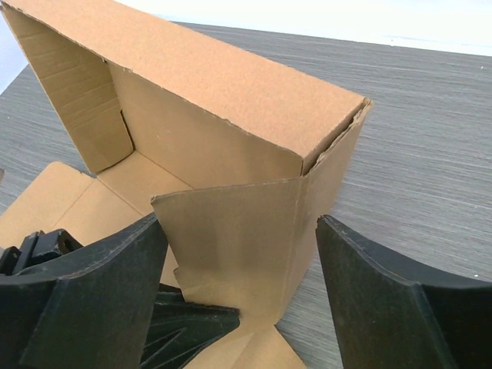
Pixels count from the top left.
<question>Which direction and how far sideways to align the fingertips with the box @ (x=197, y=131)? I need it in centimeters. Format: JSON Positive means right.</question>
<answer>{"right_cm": -4.2}</answer>
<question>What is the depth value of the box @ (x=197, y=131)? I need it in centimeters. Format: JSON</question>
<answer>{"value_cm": 26.5}</answer>
